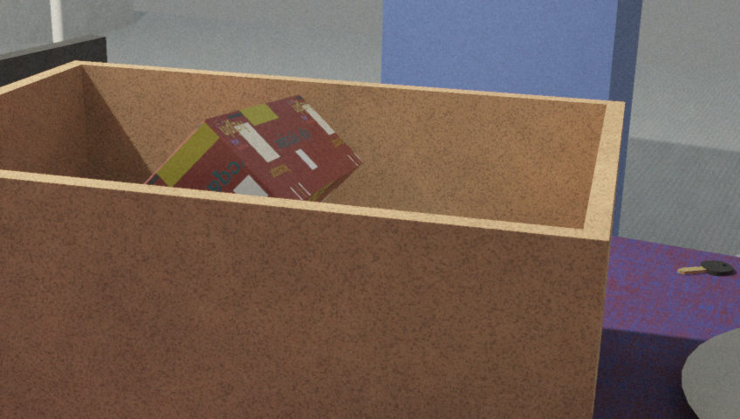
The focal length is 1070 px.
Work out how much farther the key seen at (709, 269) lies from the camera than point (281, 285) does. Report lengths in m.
about 0.381 m
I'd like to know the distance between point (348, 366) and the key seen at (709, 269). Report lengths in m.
about 0.470 m
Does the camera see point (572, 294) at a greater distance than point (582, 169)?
no
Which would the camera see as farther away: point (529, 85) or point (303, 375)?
point (529, 85)
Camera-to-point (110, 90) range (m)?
about 0.743 m
